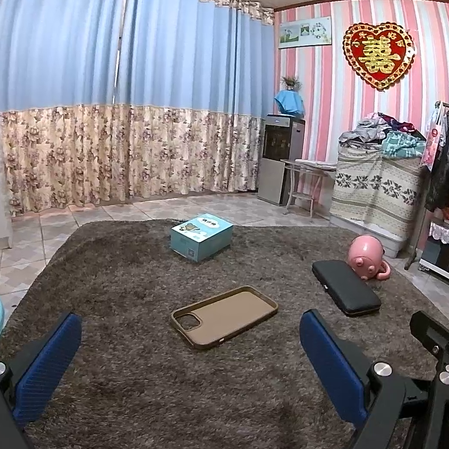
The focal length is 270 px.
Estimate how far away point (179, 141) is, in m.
2.58
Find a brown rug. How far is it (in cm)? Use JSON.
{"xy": [145, 417], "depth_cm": 20.6}
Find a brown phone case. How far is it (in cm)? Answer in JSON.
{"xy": [222, 315], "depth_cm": 35.6}
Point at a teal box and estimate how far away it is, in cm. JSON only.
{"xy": [201, 237], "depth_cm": 47.9}
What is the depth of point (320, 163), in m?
2.43
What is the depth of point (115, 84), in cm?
202.2
